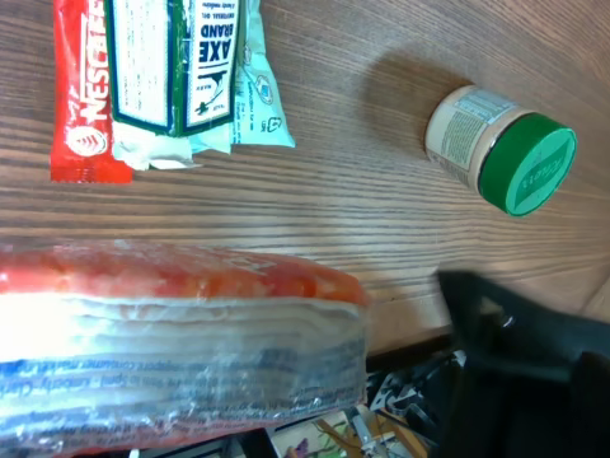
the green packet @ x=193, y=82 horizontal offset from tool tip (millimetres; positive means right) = -55
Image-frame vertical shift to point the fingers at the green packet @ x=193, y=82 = up
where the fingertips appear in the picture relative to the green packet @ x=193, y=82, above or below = below
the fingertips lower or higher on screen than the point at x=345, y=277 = lower
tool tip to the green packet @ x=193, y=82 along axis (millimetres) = 75
